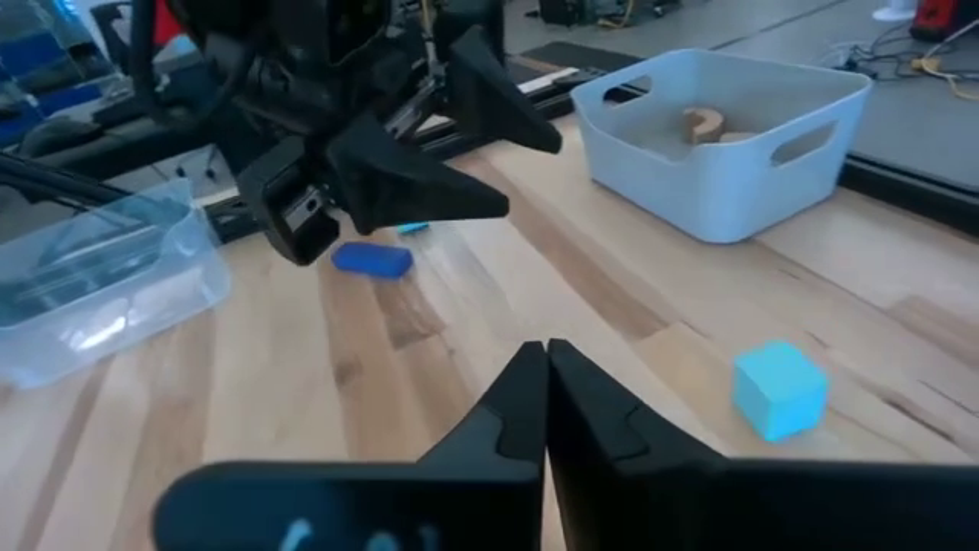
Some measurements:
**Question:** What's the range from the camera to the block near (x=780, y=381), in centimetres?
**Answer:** 22.2

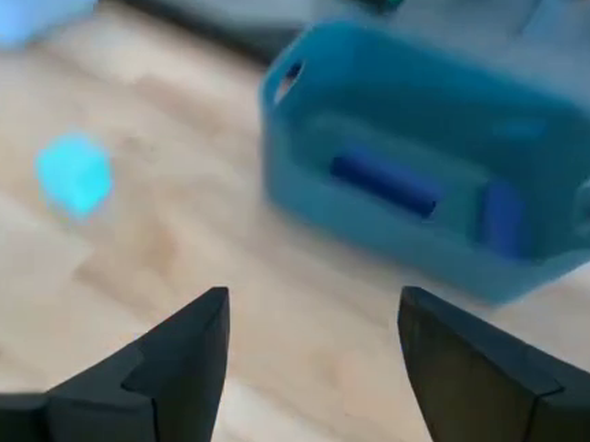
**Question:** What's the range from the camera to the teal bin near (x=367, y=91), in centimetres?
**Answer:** 33.2

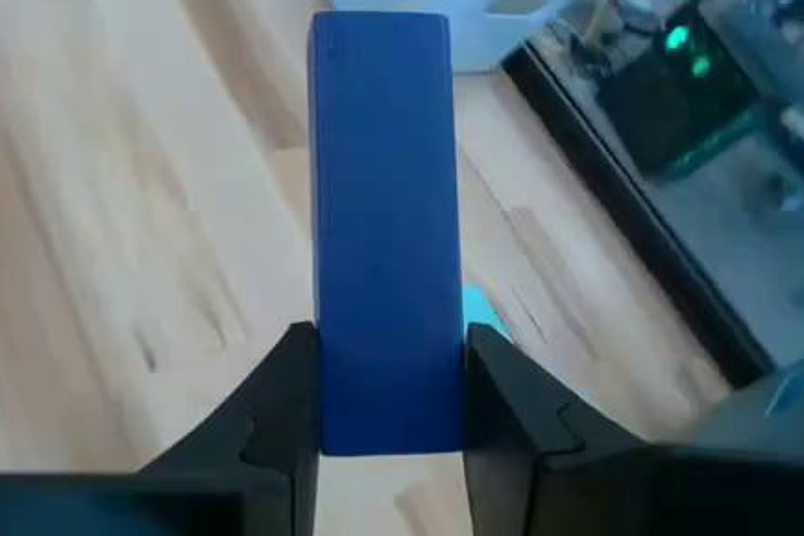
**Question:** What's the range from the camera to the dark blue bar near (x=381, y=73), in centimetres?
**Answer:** 10.1

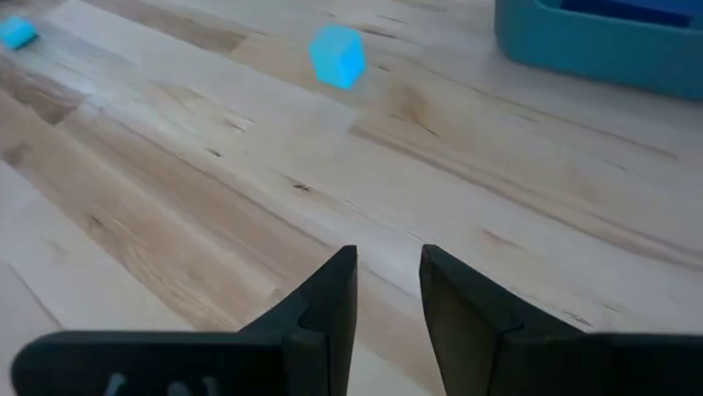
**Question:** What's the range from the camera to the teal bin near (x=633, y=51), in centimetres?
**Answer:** 19.6

